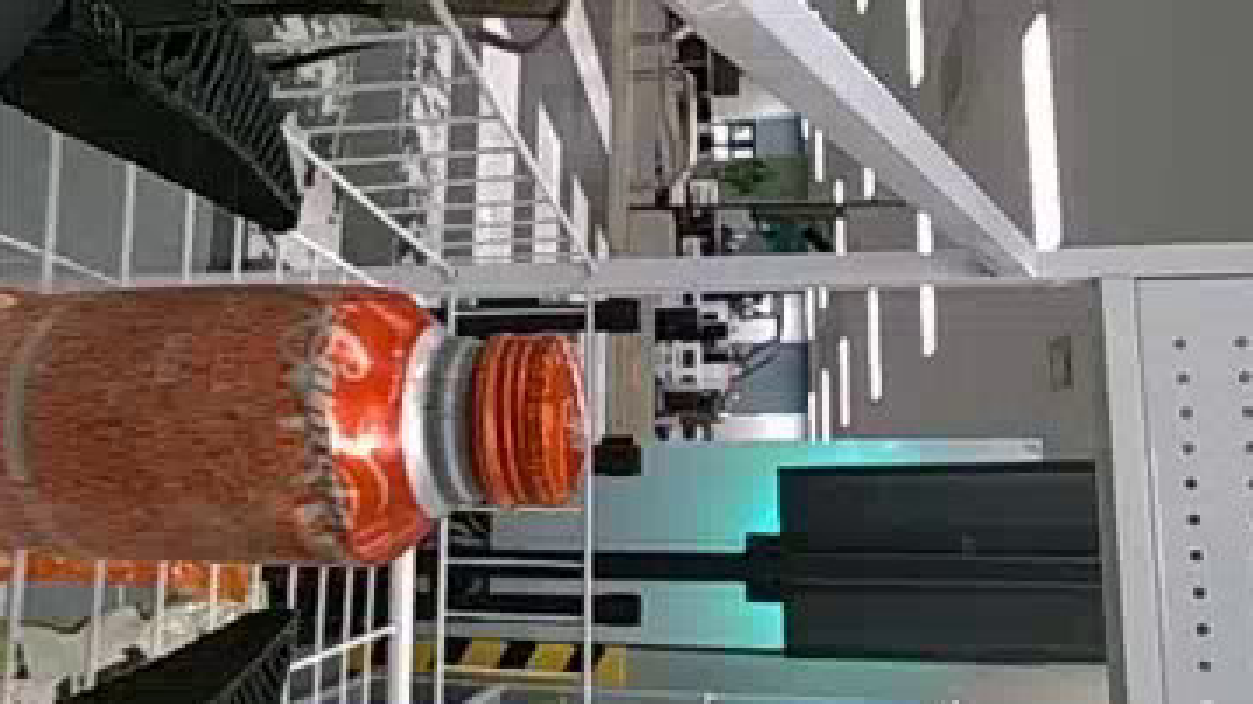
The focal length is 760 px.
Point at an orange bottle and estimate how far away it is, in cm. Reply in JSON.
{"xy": [190, 432], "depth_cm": 15.2}
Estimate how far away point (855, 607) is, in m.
1.246
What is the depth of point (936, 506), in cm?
125.2
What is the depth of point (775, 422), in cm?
828.0
